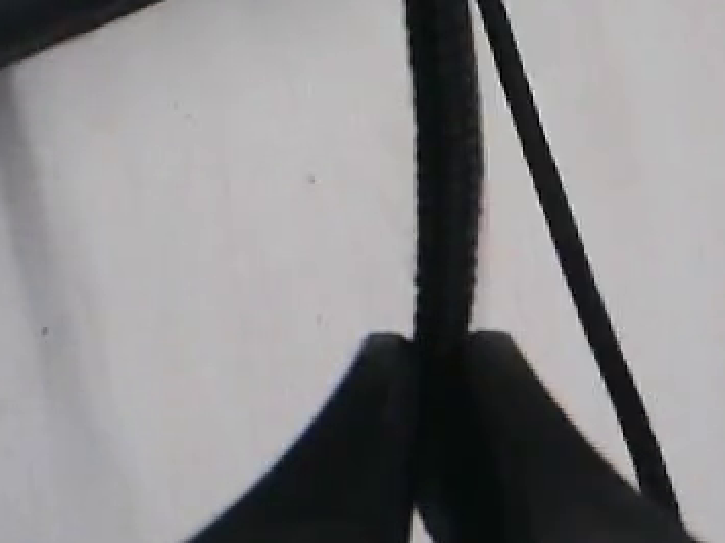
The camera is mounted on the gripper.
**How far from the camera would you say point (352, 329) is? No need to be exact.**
approximately 26 cm

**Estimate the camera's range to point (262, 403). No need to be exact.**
approximately 24 cm

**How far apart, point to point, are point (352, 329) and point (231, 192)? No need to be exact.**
approximately 5 cm

